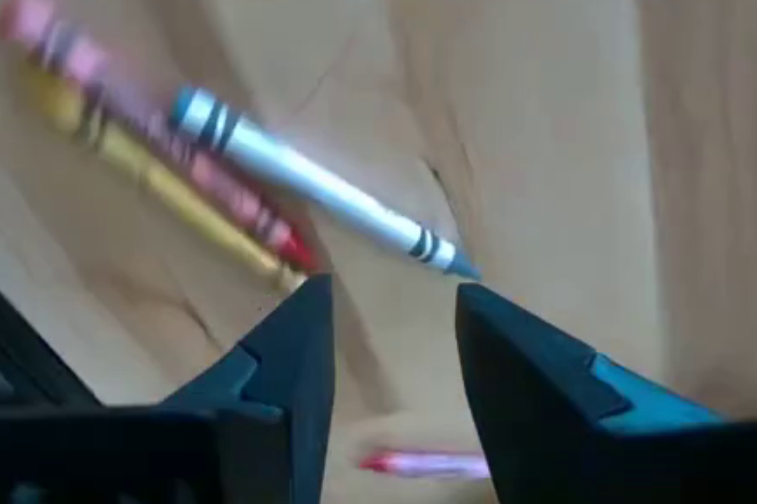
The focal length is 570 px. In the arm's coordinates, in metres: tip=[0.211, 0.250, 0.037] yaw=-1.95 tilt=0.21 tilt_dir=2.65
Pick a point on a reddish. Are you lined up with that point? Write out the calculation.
Reddish: at (163, 138)
Going straight down, the gripper lands at: (401, 183)
Error right in the image ≈ -0.060 m
Error up in the image ≈ 0.015 m
Image right, in the arm's axes = (cos(yaw), sin(yaw)) = (cos(-1.95), sin(-1.95)) = (-0.370, -0.929)
Image up, in the arm's axes = (-sin(yaw), cos(yaw)) = (0.929, -0.370)
Move = error right · image right + error up · image up = -0.060 · (-0.370, -0.929) + 0.015 · (0.929, -0.370) = (0.036, 0.050) m
Goal = tip + move = (0.211, 0.250) + (0.036, 0.050) = (0.247, 0.300) m
Distance to move = √(0.036² + 0.050²) = 0.062 m
Lined up (within 0.02 m)? 0.062 ≥ 0.02, so no
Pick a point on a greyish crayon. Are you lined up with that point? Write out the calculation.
Greyish crayon: at (313, 194)
Going straight down, the gripper lands at: (401, 183)
Error right in the image ≈ -0.023 m
Error up in the image ≈ -0.001 m
Image right, in the arm's axes = (cos(yaw), sin(yaw)) = (cos(-1.95), sin(-1.95)) = (-0.370, -0.929)
Image up, in the arm's axes = (-sin(yaw), cos(yaw)) = (0.929, -0.370)
Move = error right · image right + error up · image up = -0.023 · (-0.370, -0.929) + (-0.001) · (0.929, -0.370) = (0.008, 0.022) m
Goal = tip + move = (0.211, 0.250) + (0.008, 0.022) = (0.219, 0.272) m
Distance to move = √(0.008² + 0.022²) = 0.023 m
Lined up (within 0.02 m)? 0.023 ≥ 0.02, so no
